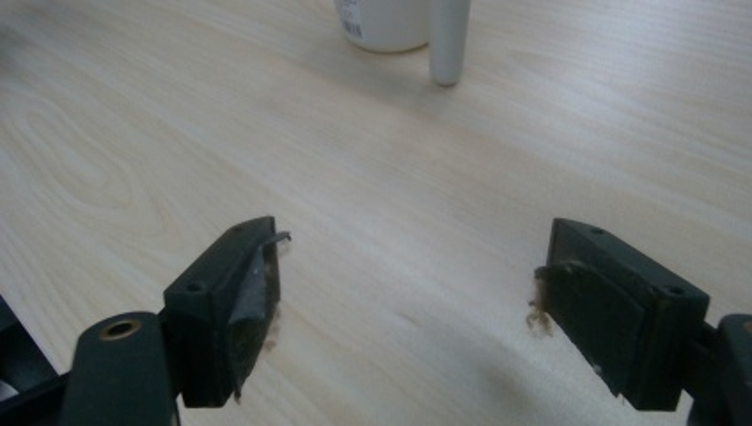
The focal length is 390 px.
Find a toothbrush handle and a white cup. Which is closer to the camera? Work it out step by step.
Toothbrush handle: at (446, 43), depth ≈ 18.5 cm
White cup: at (387, 25), depth ≈ 21.3 cm
Comparison: 18.5 < 21.3
Closer to the camera: toothbrush handle
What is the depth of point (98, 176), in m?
0.209
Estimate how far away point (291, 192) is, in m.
0.185
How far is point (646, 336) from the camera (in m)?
0.066
